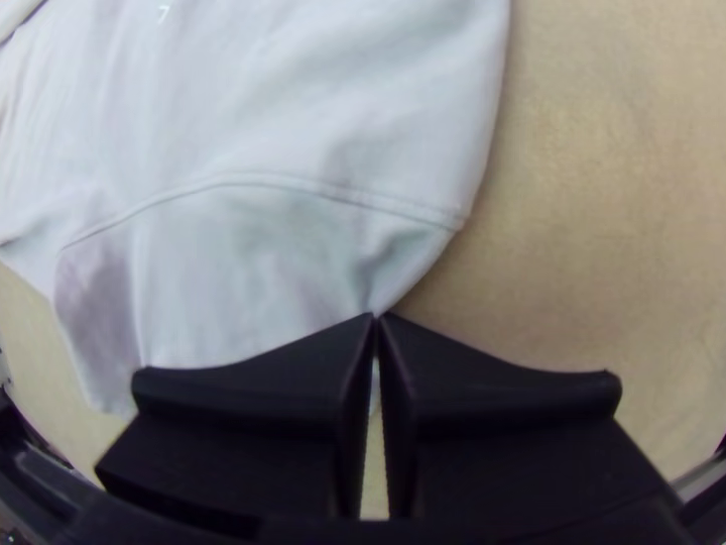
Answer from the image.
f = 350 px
The camera sees pixel x=556, y=152 at a depth of 9.4 cm.
In camera coordinates, pixel x=482, y=212 has a depth of 10.3 cm.
The distance of pixel x=535, y=343 from pixel x=646, y=45 is about 12.2 cm.
Pixel x=482, y=212 and pixel x=605, y=198 sit about 4.5 cm from each other.
Pixel x=605, y=198 sits 9.3 cm from the camera.
